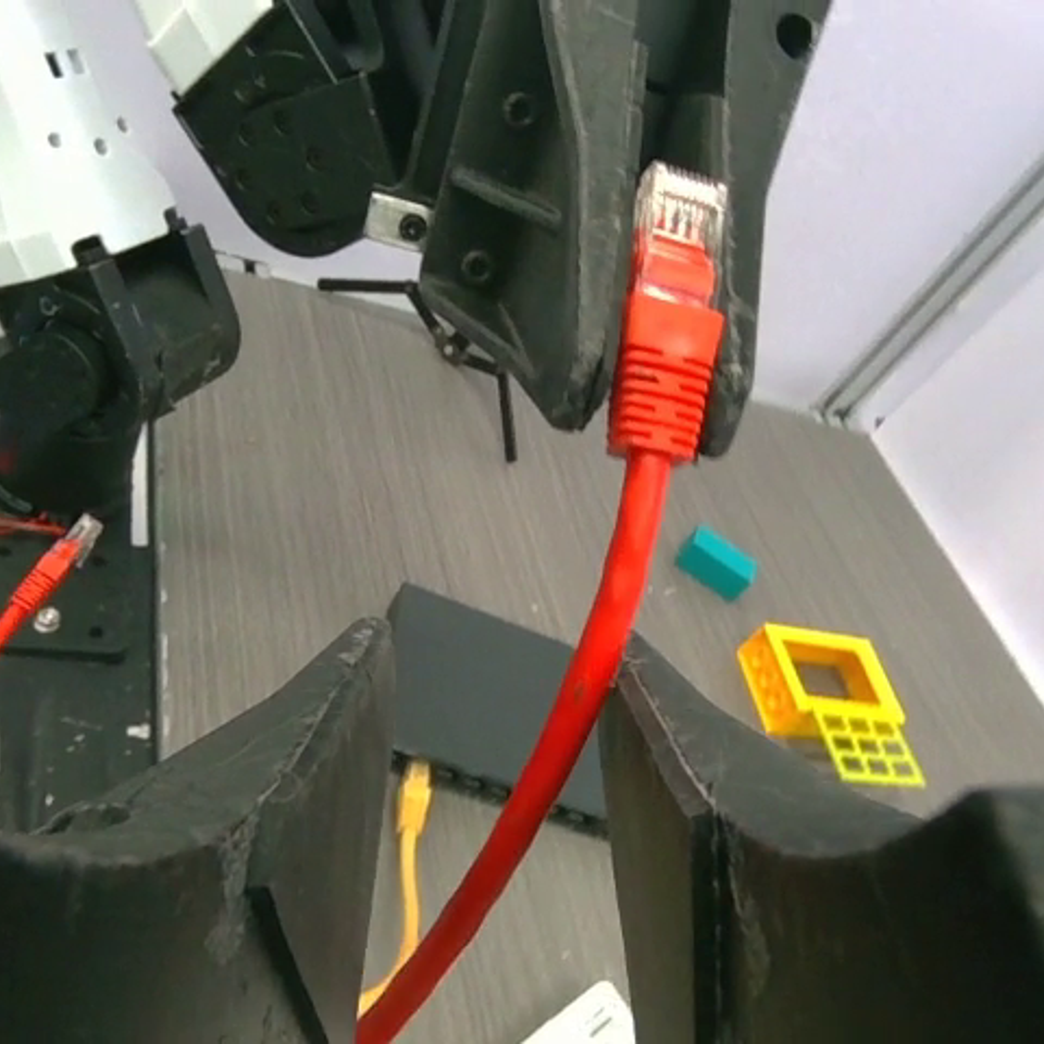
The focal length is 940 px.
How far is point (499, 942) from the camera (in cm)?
41.5
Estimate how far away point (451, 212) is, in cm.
17.6
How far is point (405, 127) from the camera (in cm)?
26.9
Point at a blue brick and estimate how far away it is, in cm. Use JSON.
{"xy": [710, 560], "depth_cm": 64.7}
